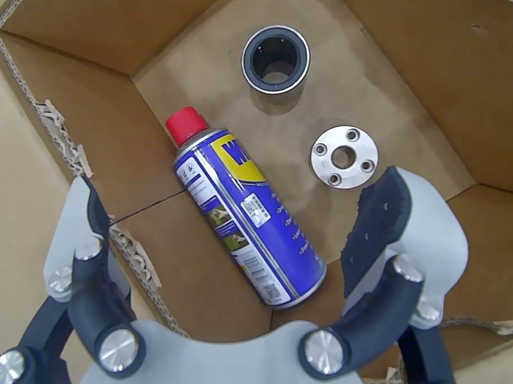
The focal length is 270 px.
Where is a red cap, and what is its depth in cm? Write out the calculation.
Position in the image: (186, 121)
Endpoints: (170, 134), (199, 114)
Apparent size = sqrt((199 - 170)^2 + (134 - 114)^2) = 35 px
Real size: about 3.2 cm
Distance from the camera = focal length * real size / apparent size = 270 * 3.2 / 35 = 24.7 cm
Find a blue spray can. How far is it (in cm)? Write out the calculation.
Position in the image: (213, 167)
Endpoints: (175, 113), (305, 298)
Apparent size = sqrt((305 - 175)^2 + (298 - 113)^2) = 226 px
Real size: about 19.9 cm
Distance from the camera = focal length * real size / apparent size = 270 * 19.9 / 226 = 23.8 cm
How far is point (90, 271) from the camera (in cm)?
7.7
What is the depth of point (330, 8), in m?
0.25
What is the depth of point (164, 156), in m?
0.27
